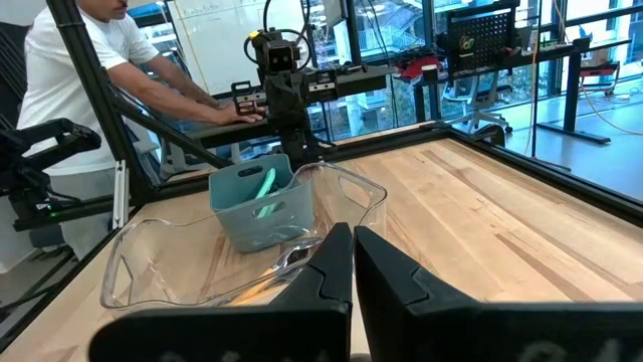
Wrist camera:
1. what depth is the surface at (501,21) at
Maybe 85 in.
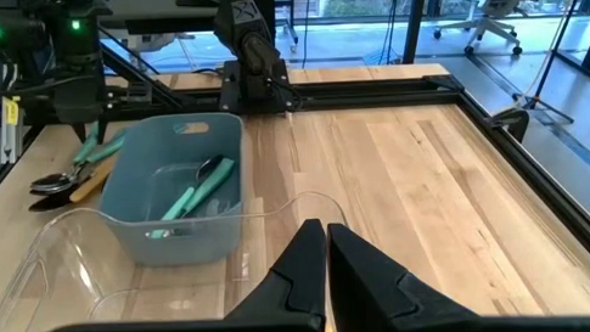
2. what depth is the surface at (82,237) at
Maybe 18 in.
